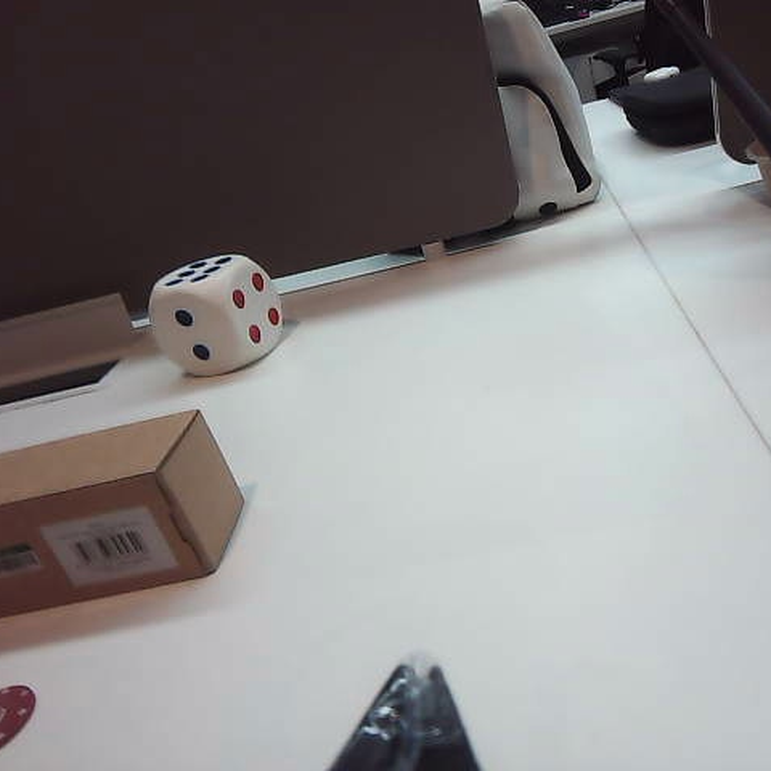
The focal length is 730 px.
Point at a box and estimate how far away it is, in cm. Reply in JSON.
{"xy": [118, 509], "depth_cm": 36.9}
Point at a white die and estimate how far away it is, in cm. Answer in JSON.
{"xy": [214, 309], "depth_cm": 59.9}
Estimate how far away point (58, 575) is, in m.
0.387
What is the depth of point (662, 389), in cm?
44.3
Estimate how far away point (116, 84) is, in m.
0.675
